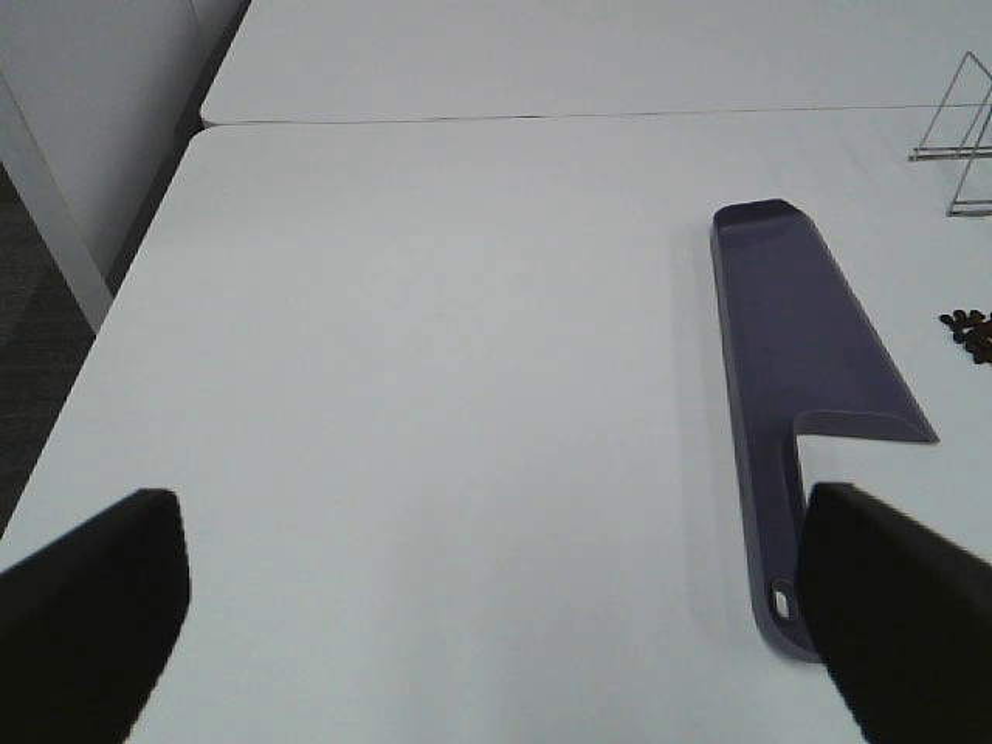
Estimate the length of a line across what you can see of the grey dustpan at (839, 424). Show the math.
True size ≈ 11.2 cm
Edges: (734, 437), (925, 415)
Size in pixels = √((925 − 734)² + (437 − 415)²) = 192 px
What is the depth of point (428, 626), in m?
0.37
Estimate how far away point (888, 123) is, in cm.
64.1
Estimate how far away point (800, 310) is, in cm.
50.2
